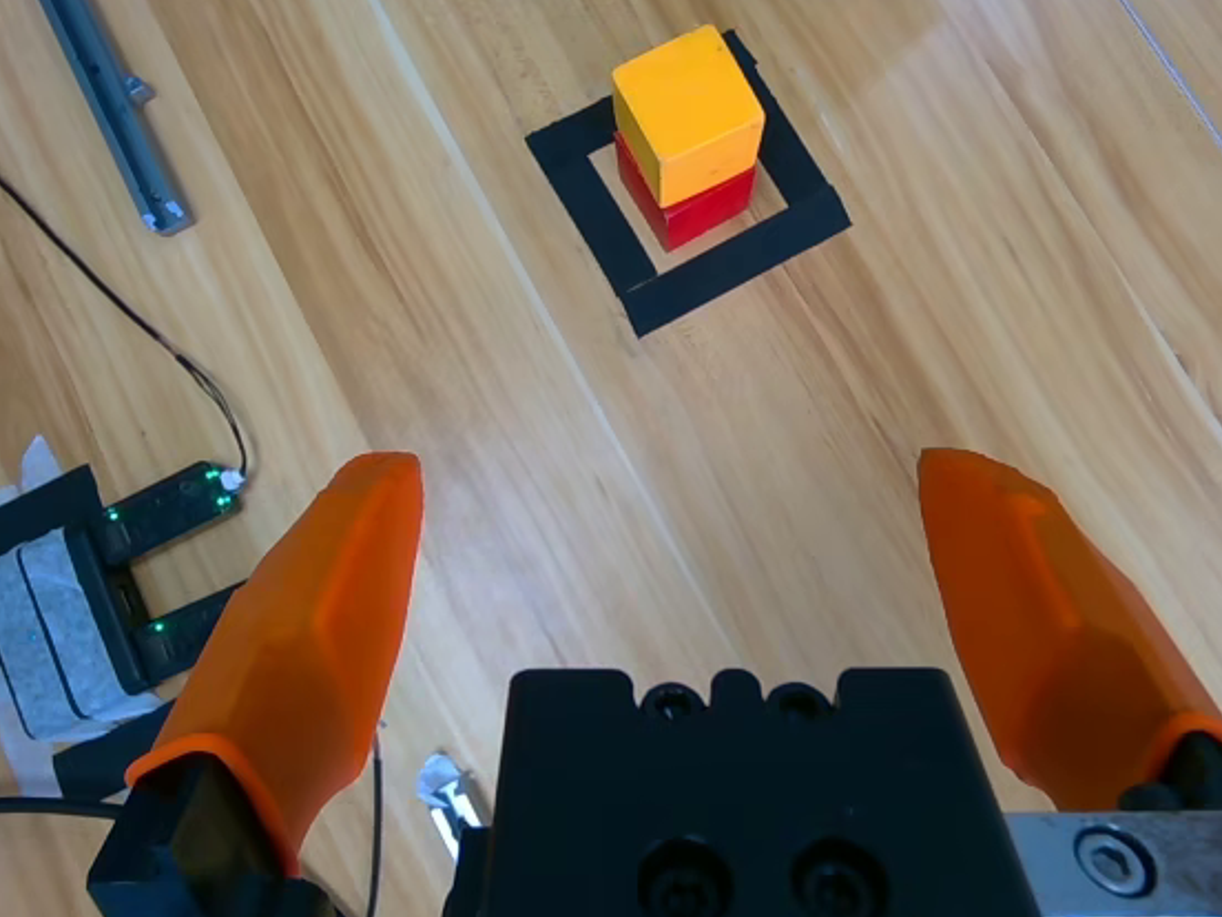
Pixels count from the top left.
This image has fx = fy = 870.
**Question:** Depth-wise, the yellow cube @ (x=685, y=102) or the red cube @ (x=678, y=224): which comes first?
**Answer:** the yellow cube

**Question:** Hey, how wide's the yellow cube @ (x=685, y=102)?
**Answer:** about 1.8 in

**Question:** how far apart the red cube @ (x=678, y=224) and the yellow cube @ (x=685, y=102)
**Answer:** about 2.2 in

